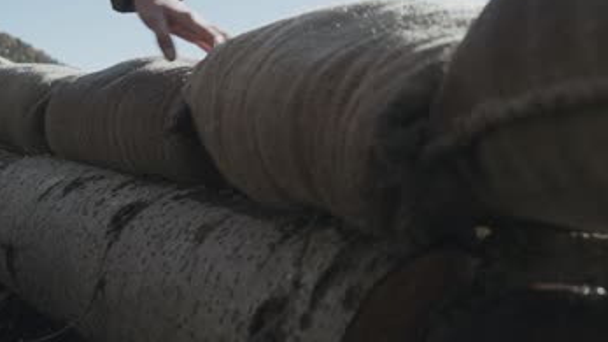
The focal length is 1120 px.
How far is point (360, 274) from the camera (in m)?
1.52
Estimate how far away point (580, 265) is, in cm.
143.9
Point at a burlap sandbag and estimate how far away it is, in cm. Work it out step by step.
Position in the image: (326, 104)
Edge pixels: (214, 156), (480, 6)
Size in the image = √((480 - 214)² + (156 - 6)²) = 305 px
Real size ≈ 42.0 cm
Distance from the camera = focal length × real size / size in the image = 1120 × 42.0 / 305 = 154.2 cm
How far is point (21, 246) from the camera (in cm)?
217.9
